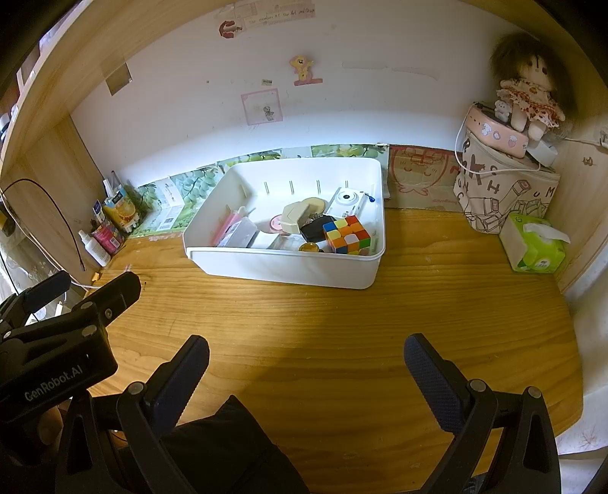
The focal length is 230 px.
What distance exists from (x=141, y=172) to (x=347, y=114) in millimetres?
534

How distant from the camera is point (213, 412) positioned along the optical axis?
10.18 inches

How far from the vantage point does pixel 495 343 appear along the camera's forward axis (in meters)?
0.25

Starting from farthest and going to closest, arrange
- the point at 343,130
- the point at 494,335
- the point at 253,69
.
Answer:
the point at 343,130 → the point at 253,69 → the point at 494,335

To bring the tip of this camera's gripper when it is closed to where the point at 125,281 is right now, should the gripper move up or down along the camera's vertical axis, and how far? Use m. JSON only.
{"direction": "up", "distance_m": 0.029}

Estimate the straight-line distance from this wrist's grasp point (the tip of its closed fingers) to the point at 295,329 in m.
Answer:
0.20

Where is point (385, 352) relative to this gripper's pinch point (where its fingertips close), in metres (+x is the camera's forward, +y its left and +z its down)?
(0.150, -0.100, 0.073)

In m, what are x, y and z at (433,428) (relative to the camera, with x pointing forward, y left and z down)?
(0.207, -0.153, 0.196)

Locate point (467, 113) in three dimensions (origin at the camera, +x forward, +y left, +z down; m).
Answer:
(0.288, -0.298, -0.288)

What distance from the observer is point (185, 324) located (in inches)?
13.67

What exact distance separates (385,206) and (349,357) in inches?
11.72

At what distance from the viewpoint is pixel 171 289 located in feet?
1.30

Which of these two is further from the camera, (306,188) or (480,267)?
(306,188)

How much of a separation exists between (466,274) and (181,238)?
1.895ft

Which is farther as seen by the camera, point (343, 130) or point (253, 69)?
point (343, 130)

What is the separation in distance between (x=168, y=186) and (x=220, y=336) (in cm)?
44.1

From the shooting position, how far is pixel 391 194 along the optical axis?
17.78 inches

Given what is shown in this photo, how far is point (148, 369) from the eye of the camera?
303mm

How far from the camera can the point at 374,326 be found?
304 mm

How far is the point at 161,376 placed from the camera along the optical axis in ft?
0.23

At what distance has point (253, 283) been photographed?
0.38 meters

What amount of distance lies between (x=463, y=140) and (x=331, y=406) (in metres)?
0.52

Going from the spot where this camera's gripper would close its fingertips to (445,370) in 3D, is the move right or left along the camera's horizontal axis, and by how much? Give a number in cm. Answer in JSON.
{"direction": "right", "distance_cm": 5.2}

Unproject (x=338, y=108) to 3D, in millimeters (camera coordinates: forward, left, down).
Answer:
(352, -55, -290)

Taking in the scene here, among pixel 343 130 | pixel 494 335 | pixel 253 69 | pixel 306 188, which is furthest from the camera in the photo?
pixel 306 188

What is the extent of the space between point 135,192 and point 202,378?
575 millimetres
